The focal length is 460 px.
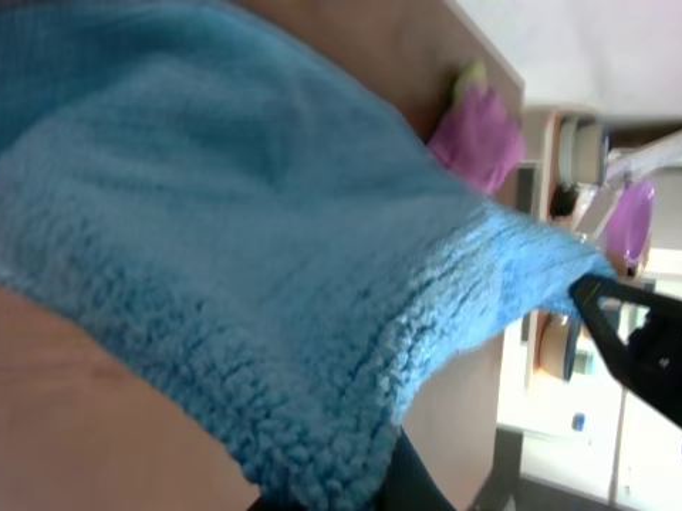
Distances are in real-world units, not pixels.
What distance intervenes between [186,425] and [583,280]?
0.252 meters

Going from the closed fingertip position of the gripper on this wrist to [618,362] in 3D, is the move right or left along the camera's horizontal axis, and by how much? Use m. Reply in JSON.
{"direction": "right", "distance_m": 0.160}

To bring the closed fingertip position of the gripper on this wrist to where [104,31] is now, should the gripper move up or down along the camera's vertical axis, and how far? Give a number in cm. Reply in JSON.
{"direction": "up", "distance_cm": 12.7}

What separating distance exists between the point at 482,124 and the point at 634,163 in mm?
1204

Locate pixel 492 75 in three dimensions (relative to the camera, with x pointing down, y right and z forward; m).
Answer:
(-0.289, 0.243, 0.736)

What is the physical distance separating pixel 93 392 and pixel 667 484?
4129 millimetres

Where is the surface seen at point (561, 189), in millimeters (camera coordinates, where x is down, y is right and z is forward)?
(-186, 622, 1284)

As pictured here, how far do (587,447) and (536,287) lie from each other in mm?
3945

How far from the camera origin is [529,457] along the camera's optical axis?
11.956 ft

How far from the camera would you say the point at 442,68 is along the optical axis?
55.8cm

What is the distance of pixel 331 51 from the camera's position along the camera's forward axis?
365 mm

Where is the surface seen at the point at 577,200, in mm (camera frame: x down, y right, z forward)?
(-156, 677, 1304)

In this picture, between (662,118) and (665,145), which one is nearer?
(662,118)

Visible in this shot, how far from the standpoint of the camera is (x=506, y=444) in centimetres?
372.3

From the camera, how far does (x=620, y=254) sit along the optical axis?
5.532 feet

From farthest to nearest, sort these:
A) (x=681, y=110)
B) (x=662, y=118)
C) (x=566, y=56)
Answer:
(x=662, y=118) → (x=681, y=110) → (x=566, y=56)

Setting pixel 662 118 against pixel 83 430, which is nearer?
pixel 83 430

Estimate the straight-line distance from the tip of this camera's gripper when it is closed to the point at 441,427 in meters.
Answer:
0.642

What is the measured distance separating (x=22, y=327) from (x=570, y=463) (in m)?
4.133

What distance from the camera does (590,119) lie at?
1.252 metres

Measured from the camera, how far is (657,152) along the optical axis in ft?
4.669

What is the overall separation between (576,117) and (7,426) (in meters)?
1.385

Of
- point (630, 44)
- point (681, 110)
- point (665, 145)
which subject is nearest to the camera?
point (630, 44)

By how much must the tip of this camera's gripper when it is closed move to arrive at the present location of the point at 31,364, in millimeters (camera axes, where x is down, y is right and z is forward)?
(14, -136, 107)

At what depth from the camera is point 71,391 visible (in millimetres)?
218

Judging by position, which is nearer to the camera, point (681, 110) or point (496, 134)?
point (496, 134)

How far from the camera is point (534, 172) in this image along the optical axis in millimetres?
1192
